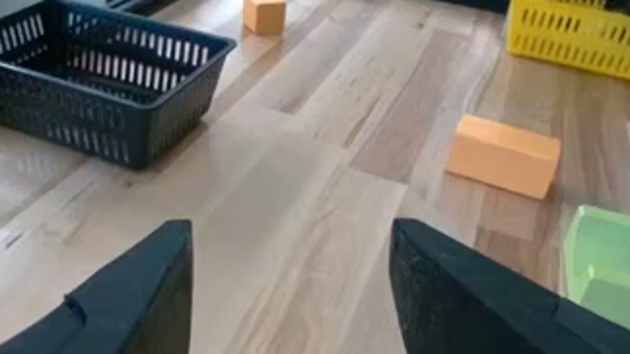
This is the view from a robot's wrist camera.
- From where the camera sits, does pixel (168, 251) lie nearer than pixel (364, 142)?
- Yes.
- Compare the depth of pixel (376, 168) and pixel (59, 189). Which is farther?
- Pixel (376, 168).
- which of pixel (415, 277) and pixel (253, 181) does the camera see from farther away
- Pixel (253, 181).
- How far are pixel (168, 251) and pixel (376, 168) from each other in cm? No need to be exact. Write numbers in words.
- Thirty-two centimetres.
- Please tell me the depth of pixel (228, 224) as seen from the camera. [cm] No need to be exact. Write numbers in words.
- Thirty-four centimetres.
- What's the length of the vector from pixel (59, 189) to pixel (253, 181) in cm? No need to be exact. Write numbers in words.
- Eleven centimetres.
